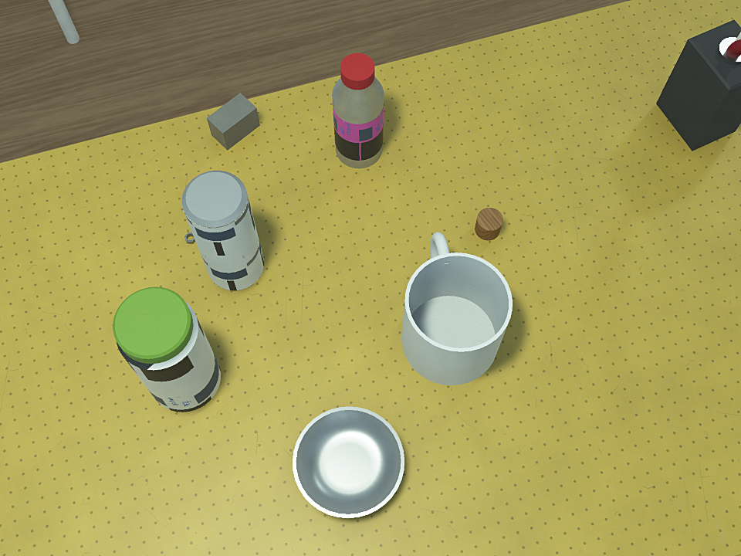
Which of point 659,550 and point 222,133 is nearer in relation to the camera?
point 659,550

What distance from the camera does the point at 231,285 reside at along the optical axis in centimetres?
80.9

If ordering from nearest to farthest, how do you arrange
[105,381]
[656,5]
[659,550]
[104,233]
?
[659,550]
[105,381]
[104,233]
[656,5]

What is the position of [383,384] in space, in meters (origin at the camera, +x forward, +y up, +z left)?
(0.788, -0.094, -0.011)

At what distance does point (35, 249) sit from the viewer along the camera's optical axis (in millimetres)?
843

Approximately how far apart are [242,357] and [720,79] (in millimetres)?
499

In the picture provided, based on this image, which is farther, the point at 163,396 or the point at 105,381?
the point at 105,381

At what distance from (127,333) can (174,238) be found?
0.206 m

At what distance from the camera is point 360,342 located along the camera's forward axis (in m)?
0.804

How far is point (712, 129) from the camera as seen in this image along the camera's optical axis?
2.824ft

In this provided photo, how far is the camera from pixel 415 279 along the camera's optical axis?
739mm

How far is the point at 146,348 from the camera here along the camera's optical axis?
65.3 cm

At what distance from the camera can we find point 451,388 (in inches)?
30.96

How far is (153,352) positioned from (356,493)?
0.706 ft

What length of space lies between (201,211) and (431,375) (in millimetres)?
243

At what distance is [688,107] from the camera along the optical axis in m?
0.862

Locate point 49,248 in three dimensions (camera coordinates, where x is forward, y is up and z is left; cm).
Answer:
(84.3, 2.8, 30.6)
